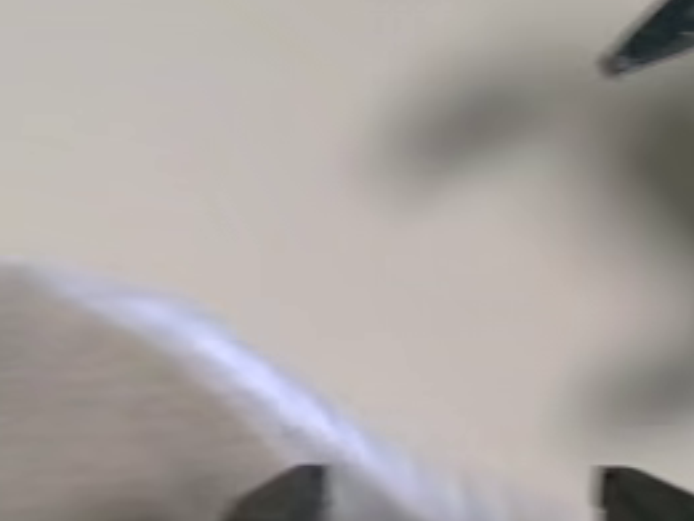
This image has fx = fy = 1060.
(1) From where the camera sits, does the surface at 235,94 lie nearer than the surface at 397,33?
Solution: Yes
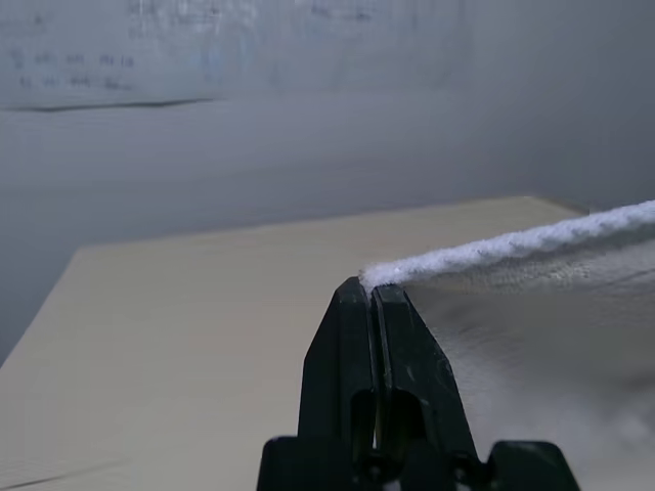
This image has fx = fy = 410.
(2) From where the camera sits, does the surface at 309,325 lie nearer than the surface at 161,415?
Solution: No
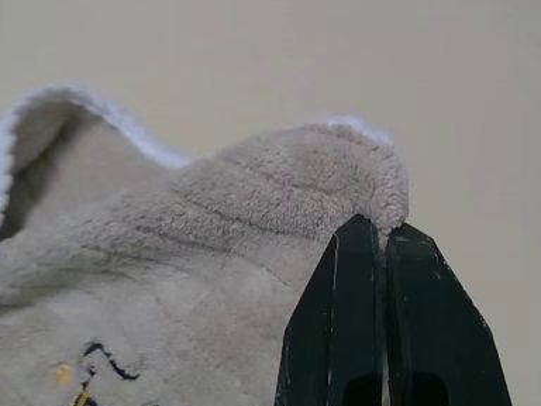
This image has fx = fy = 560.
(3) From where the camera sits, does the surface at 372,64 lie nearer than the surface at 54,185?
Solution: No
